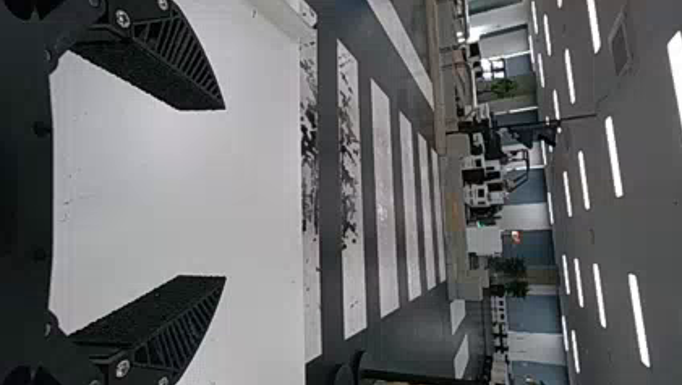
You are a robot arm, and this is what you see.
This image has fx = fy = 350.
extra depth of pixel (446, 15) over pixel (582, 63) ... 114 cm.
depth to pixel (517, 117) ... 1340 cm.
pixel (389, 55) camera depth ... 407 cm.
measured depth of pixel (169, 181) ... 41 cm.
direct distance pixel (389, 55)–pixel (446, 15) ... 473 cm.
